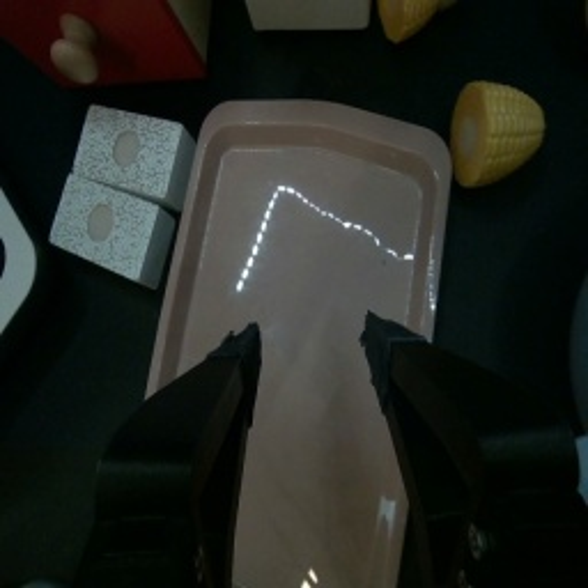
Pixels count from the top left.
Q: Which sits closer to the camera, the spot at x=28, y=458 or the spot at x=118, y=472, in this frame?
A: the spot at x=118, y=472
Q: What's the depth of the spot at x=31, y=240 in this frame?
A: 24.7 centimeters
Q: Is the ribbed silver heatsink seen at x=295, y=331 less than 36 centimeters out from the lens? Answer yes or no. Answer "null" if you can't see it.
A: null
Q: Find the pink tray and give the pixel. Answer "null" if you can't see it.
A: x=311, y=230
